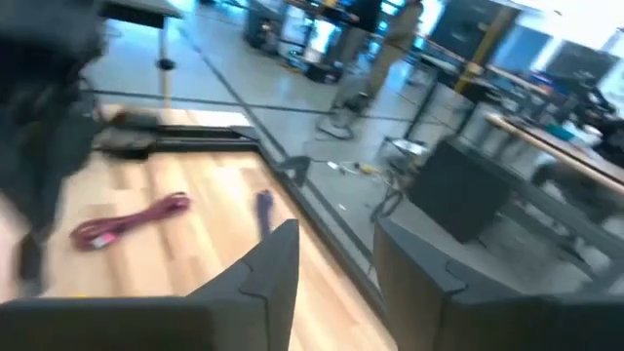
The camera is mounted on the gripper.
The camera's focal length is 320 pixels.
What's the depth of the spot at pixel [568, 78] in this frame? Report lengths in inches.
about 105.4 inches
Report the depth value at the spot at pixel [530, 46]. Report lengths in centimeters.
about 283.4 centimeters
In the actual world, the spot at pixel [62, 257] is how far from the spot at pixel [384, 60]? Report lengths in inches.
about 125.5 inches
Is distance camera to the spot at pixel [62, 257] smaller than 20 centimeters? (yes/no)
no
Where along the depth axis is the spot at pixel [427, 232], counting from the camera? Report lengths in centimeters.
about 230.4 centimeters
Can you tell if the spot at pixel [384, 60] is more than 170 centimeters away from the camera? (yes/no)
yes
